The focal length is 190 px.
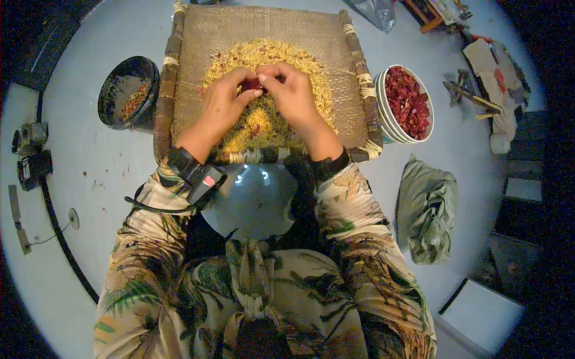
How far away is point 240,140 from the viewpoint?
463 millimetres

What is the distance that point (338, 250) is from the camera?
0.837ft

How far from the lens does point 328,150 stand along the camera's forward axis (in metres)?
0.266

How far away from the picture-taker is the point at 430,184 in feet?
2.216

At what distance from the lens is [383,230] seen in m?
0.252

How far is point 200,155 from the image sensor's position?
262mm

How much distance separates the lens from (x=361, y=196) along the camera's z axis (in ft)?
0.892

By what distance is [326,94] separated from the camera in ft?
1.610

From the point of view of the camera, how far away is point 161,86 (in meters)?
0.382
